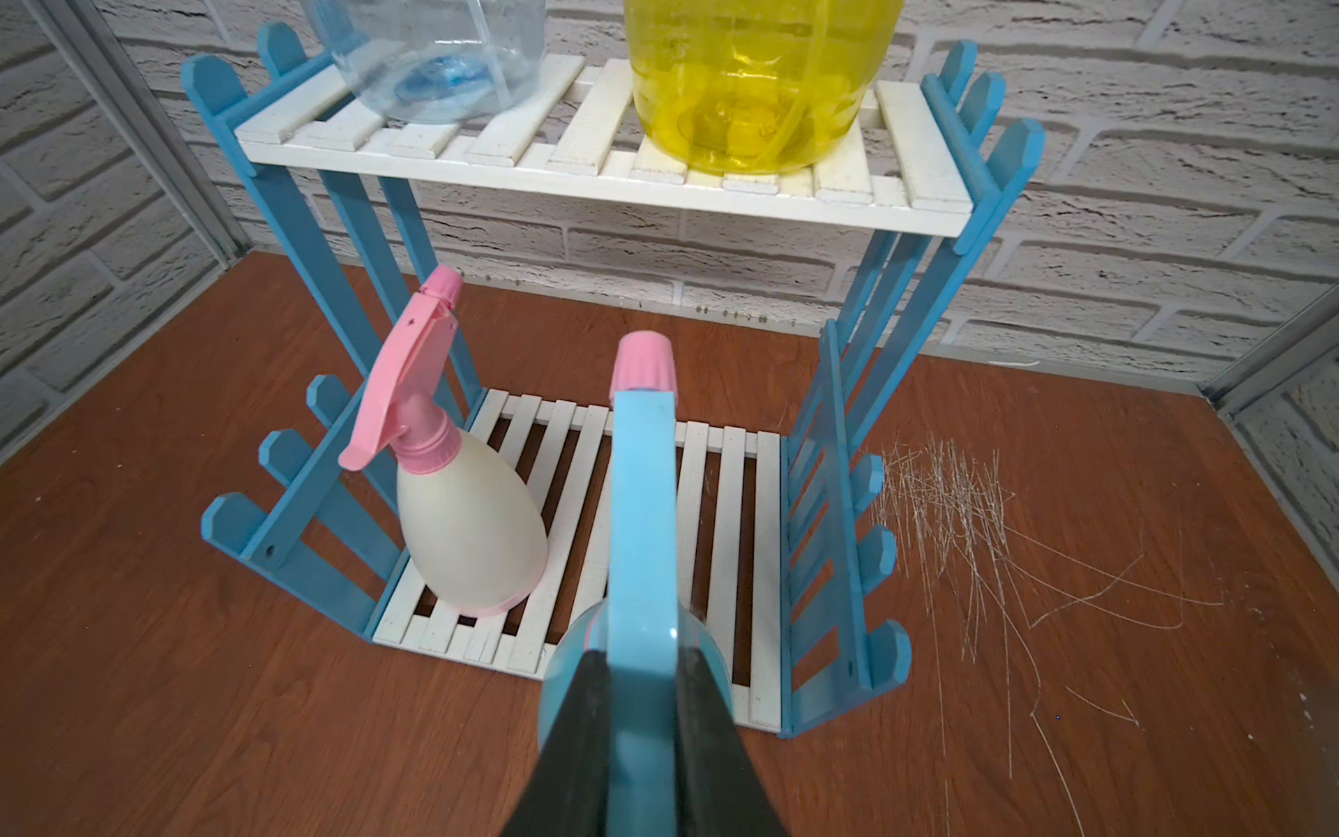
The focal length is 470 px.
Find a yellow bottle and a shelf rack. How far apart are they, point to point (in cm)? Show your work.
Yellow bottle: pixel (755, 74), depth ~ 14.7 cm
Shelf rack: pixel (304, 123), depth ~ 20.5 cm
Offset across the image ~ 18.5 cm
Depth offset = 20.5 - 14.7 = 5.8 cm
Distance = sqrt(offset across the image**2 + depth offset**2) = sqrt(18.5**2 + 5.8**2) = 19.4 cm
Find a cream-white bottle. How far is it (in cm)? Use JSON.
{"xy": [471, 521], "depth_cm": 27.5}
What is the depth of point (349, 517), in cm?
29.8
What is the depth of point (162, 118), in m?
0.52
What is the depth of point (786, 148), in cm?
16.4
